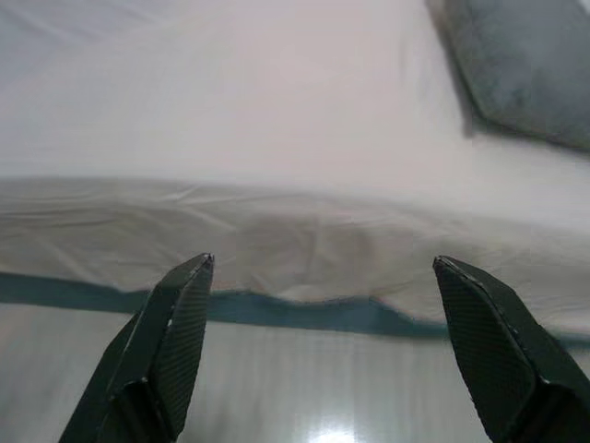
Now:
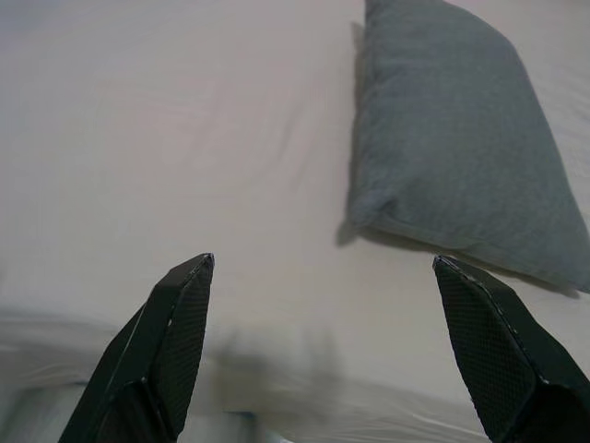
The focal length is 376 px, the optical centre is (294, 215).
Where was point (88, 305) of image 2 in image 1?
[294, 178]
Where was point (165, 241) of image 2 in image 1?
[331, 135]
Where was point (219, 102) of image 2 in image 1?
[327, 46]
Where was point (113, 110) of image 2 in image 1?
[246, 58]
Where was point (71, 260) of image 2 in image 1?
[268, 152]
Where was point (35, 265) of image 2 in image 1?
[242, 157]
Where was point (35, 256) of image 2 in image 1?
[240, 152]
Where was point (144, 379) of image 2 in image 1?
on the gripper
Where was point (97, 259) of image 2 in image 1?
[286, 150]
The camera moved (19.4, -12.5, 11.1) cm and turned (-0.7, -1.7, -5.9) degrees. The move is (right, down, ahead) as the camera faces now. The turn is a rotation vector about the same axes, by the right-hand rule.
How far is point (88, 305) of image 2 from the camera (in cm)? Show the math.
Same point in image 1: (294, 178)
Lens distortion: small
With the camera's turn undone = (294, 178) rotated by (0.7, 1.7, 5.9) degrees = (309, 174)
Shift in x = 309 - 88 = 221 px
Pixels from centre = 309 - 294 = 15 px
Depth = (focal length * move right - pixels from centre * move ahead) / shift = (376 * 19.4 - 15 * 11.1) / 221 = (7294.4 - 166.5) / 221 = 7127.9 / 221 = 32.3 cm
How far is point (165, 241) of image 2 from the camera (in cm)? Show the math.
Same point in image 1: (331, 135)
Lens distortion: small
With the camera's turn undone = (331, 135) rotated by (0.7, 1.7, 5.9) degrees = (351, 135)
Shift in x = 351 - 165 = 186 px
Pixels from centre = 351 - 294 = 57 px
Depth = (focal length * move right - pixels from centre * move ahead) / shift = (376 * 19.4 - 57 * 11.1) / 186 = (7294.4 - 632.7) / 186 = 6661.7 / 186 = 35.8 cm
